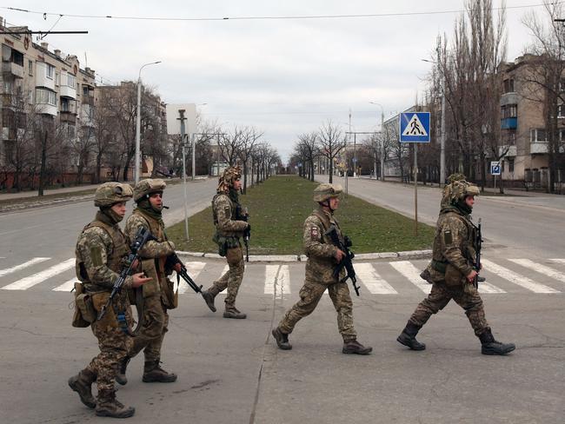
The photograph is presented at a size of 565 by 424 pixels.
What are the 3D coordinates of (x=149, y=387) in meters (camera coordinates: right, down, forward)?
(-1.15, 1.53, 5.09)

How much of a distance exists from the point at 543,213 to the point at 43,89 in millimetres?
48953

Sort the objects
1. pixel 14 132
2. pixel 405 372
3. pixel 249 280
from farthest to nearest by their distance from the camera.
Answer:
1. pixel 14 132
2. pixel 249 280
3. pixel 405 372

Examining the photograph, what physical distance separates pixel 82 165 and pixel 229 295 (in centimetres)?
5246

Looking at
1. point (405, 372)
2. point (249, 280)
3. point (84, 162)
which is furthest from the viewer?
point (84, 162)

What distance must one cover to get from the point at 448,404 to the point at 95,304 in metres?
2.83

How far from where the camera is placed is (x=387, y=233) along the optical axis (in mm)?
16641

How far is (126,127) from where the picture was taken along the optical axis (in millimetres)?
64688

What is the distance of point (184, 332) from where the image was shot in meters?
7.00

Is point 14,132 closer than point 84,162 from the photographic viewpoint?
Yes

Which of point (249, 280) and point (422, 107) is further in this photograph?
point (422, 107)

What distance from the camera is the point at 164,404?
4.68m

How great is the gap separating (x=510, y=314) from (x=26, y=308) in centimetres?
666

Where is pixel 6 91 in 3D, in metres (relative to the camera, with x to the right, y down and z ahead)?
(-20.20, -8.81, 42.91)

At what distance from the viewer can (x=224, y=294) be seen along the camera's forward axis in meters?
9.41

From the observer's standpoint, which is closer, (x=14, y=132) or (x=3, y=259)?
(x=3, y=259)

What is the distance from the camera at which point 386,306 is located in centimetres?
849

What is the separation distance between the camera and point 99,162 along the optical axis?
58.6 m

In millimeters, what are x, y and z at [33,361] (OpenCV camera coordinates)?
(-2447, 1474, 5762)

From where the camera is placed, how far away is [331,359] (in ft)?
19.2

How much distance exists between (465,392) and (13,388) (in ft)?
12.5

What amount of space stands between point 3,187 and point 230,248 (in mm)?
42312

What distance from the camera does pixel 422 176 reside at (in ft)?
246
